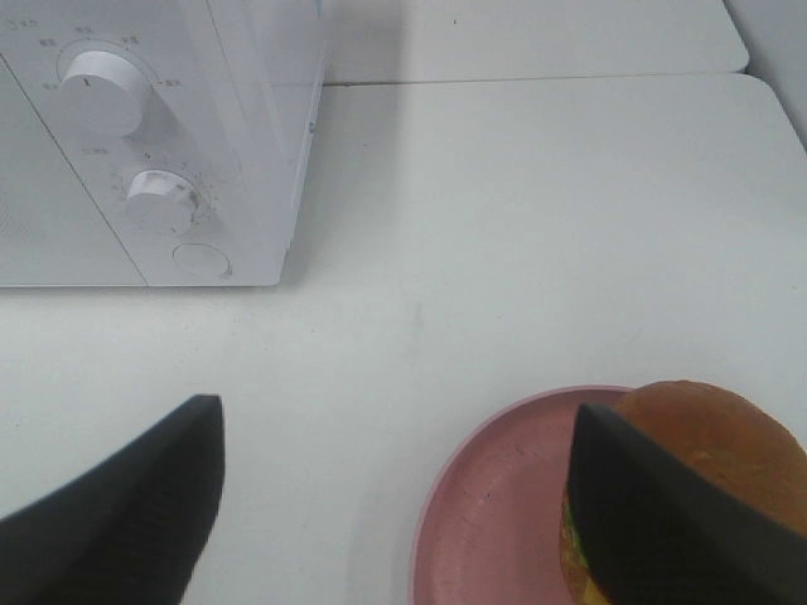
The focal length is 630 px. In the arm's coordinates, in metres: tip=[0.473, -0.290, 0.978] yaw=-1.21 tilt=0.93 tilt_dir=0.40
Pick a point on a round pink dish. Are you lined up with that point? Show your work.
Round pink dish: pixel (488, 532)
Going straight down, the gripper lands at: (418, 588)
Gap right in the picture ≈ 0.038 m
Gap up in the picture ≈ 0.026 m
Picture right, in the arm's axes = (cos(yaw), sin(yaw)) = (cos(-1.21), sin(-1.21)) = (0.353, -0.936)
Picture up, in the arm's axes = (-sin(yaw), cos(yaw)) = (0.936, 0.353)
Move = gap right · picture right + gap up · picture up = 0.038 · (0.353, -0.936) + 0.026 · (0.936, 0.353) = (0.038, -0.026) m
Goal = tip + move = (0.473, -0.290) + (0.038, -0.026) = (0.511, -0.316) m
Distance to move = √(0.038² + (-0.026)²) = 0.046 m
Lined up (within 0.02 m)? 0.046 ≥ 0.02, so no
